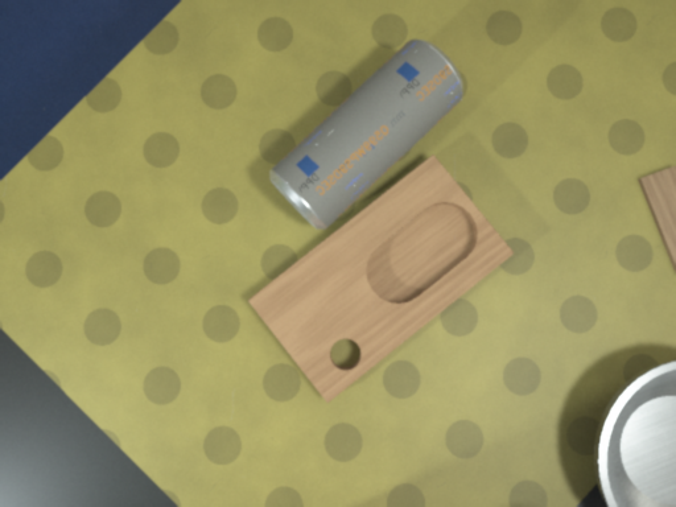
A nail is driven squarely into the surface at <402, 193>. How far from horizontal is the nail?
90 deg
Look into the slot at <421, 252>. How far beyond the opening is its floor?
0.9 centimetres
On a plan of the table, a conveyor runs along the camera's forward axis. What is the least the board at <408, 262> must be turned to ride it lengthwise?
56 deg
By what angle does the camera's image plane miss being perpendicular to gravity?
4 deg
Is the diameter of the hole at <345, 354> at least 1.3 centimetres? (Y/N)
Y
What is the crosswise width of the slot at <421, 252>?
4.3 centimetres
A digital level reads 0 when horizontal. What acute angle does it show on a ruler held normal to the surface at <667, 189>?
90 deg
